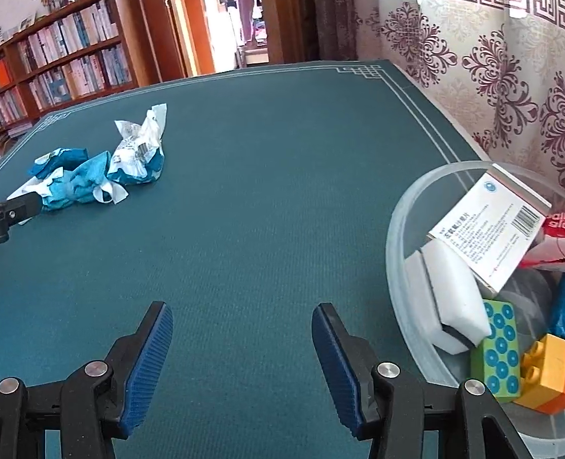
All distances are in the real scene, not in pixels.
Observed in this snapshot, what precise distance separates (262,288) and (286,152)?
16.3cm

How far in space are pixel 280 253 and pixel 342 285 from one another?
0.165 ft

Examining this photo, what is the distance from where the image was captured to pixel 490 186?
19.9cm

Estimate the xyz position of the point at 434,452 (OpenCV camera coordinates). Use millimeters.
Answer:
(83, 113, 117)

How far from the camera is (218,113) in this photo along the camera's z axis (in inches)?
15.67

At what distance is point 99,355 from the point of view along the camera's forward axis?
0.167 meters

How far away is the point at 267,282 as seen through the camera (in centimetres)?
20.4

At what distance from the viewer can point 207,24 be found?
217.3 cm

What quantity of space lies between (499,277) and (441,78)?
1.198 ft

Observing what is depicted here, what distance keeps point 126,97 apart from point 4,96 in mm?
1698

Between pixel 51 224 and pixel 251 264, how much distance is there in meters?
0.228

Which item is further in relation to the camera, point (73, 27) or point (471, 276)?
point (73, 27)

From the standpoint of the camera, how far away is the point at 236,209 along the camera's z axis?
258 mm

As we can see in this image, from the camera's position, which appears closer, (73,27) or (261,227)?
(261,227)

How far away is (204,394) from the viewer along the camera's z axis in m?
0.151

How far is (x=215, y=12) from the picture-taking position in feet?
7.836

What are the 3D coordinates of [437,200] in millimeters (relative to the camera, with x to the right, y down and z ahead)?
(115, -21, 211)

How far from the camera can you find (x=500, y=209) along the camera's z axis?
0.609 ft

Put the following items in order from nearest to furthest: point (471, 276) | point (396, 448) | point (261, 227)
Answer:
point (396, 448) < point (471, 276) < point (261, 227)

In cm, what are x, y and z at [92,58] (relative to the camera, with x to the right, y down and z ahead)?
(-92.4, -87.3, 117.9)

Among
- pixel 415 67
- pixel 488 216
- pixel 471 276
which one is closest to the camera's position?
pixel 471 276

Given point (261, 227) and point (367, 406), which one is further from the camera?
point (261, 227)

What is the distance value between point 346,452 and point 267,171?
0.783ft
